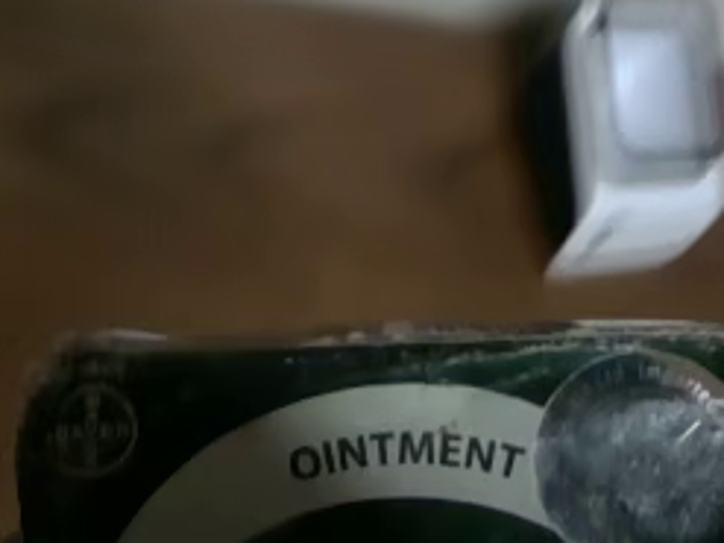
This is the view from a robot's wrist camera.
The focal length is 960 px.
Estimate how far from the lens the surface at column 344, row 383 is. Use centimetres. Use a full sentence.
The surface at column 344, row 383 is at a depth of 7.5cm.
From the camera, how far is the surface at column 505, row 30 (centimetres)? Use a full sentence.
Along the camera's viewing axis, the surface at column 505, row 30 is 54.9cm out.
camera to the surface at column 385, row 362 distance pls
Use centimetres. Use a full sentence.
The camera sees the surface at column 385, row 362 at a depth of 7.6cm.
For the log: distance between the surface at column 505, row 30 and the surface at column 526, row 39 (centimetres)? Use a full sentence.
The 3D distance between the surface at column 505, row 30 and the surface at column 526, row 39 comes to 1.4cm.
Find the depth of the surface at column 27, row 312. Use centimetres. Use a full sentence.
The surface at column 27, row 312 is at a depth of 40.3cm.
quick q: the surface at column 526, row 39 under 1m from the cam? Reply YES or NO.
YES.
